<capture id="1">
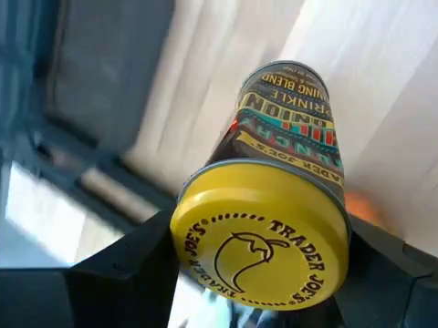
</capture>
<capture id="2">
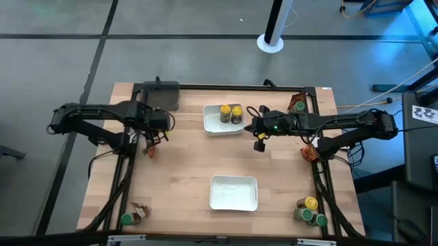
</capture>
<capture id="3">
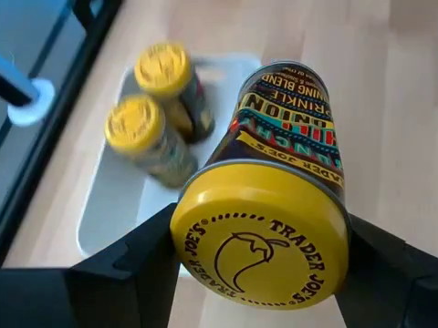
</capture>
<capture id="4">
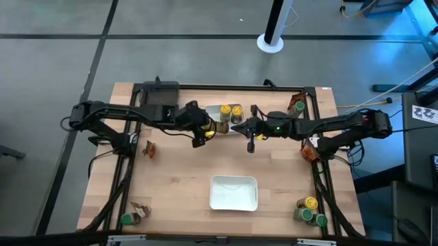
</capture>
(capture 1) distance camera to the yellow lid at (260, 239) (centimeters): 7
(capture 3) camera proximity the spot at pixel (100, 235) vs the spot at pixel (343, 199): spot at pixel (343, 199)
